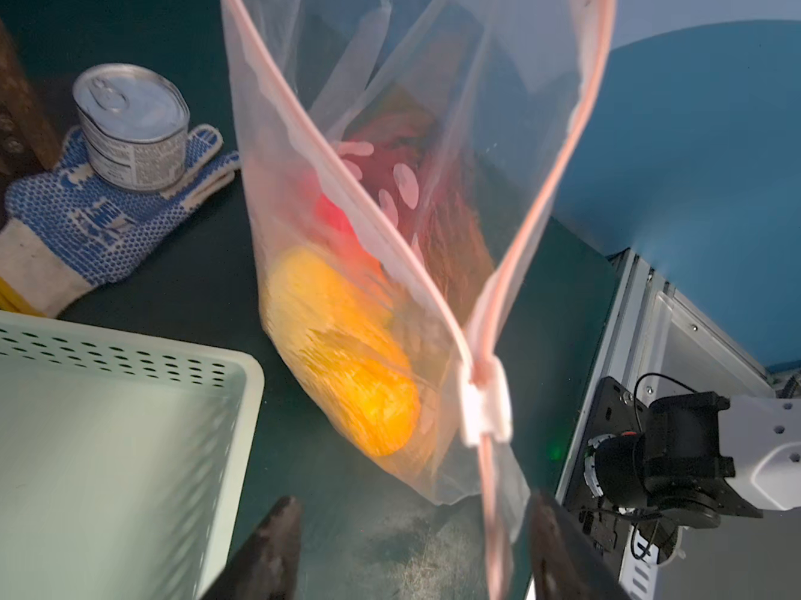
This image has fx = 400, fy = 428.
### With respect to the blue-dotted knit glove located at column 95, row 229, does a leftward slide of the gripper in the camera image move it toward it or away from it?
Toward it.

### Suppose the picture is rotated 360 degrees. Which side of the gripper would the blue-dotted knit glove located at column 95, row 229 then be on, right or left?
Left.

